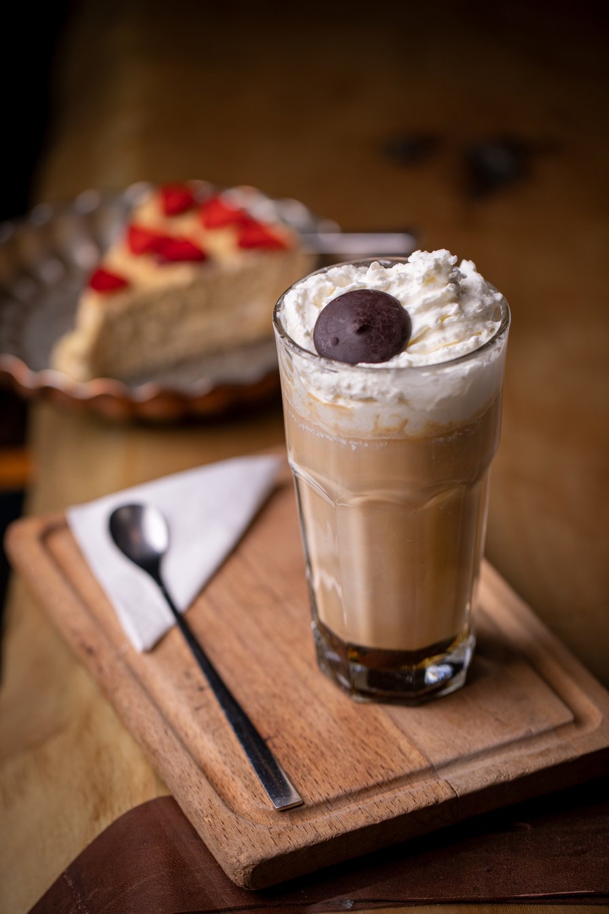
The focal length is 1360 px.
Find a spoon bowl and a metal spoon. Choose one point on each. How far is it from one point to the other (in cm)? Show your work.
Spoon bowl: at (140, 534), depth ≈ 51.0 cm
Metal spoon: at (149, 554), depth ≈ 50.4 cm
Difference in the image plane ≈ 0.8 cm
Depth difference = 51.0 - 50.4 = 0.6 cm
Straight-line distance = sqrt(difference in the image plane^2 + depth difference^2) = sqrt(0.8^2 + 0.6^2) = 1.0 cm
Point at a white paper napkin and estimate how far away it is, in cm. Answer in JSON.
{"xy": [192, 538], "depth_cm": 51.4}
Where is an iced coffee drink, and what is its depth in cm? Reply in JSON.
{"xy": [394, 462], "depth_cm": 41.3}
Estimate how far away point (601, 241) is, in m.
0.714
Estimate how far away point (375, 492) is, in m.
0.422
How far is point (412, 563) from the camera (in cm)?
44.0
